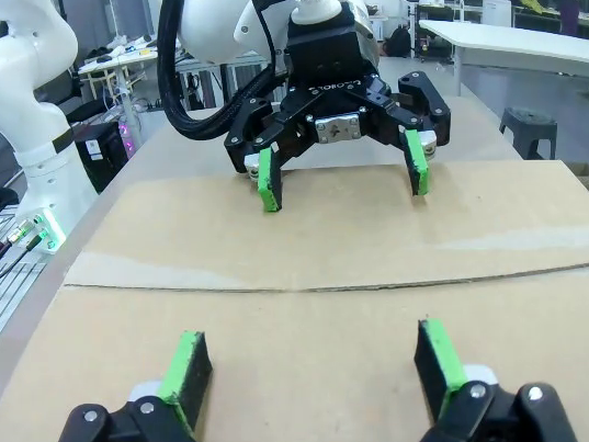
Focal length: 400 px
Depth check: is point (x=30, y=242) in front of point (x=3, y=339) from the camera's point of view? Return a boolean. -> False
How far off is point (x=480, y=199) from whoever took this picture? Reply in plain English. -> I'd estimate 23.2 cm.
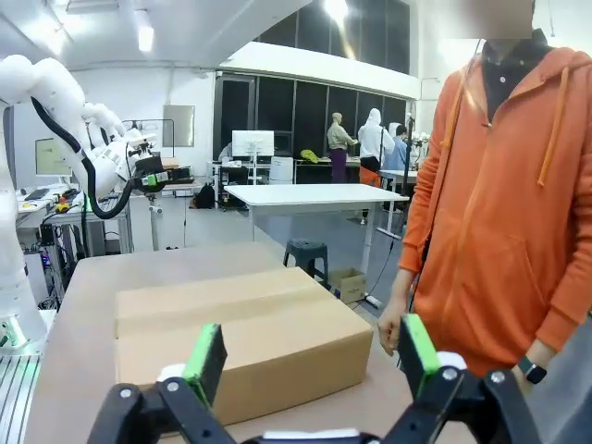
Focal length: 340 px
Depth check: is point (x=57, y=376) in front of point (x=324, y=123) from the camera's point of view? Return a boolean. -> True
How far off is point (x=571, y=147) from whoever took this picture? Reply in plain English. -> I'd estimate 34.5 cm.
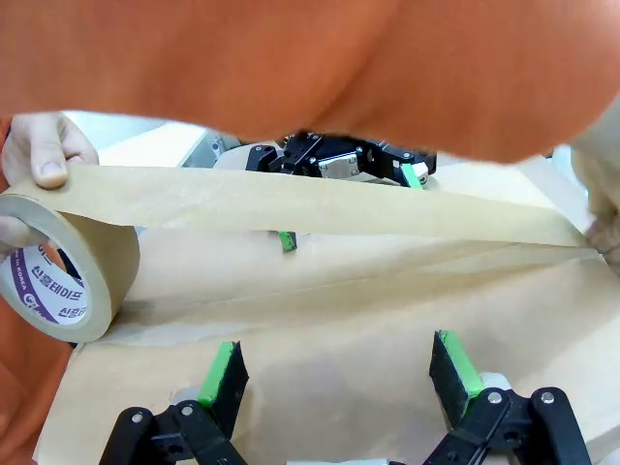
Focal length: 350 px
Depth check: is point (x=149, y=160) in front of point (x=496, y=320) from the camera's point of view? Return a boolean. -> False
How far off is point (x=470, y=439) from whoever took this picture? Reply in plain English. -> I'd estimate 7.2 cm.
